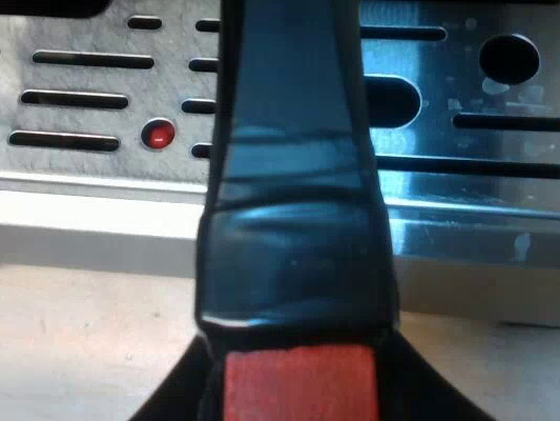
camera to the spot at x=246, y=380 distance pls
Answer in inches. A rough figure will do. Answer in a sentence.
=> In camera coordinates, the spot at x=246, y=380 has a depth of 3 in.
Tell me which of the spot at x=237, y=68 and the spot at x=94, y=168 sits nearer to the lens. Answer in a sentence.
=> Looking at the spot at x=237, y=68 and the spot at x=94, y=168, the camera sits closer to the spot at x=237, y=68.
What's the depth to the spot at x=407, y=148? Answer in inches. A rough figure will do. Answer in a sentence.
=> Judging by eye, the spot at x=407, y=148 is 8 in from the camera.
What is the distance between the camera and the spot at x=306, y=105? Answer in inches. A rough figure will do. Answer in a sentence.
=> The distance from the camera to the spot at x=306, y=105 is 4 in.
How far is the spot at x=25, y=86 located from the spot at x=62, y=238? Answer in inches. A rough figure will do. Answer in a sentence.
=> The distance separating the spot at x=25, y=86 and the spot at x=62, y=238 is roughly 2 in.
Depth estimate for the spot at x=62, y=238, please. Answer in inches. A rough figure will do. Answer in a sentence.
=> The depth of the spot at x=62, y=238 is 8 in.
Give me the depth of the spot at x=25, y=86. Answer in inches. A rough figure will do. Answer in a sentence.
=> The distance from the camera to the spot at x=25, y=86 is 9 in.
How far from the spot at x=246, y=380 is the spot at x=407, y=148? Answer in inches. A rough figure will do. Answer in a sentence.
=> The straight-line distance between the spot at x=407, y=148 and the spot at x=246, y=380 is 5 in.
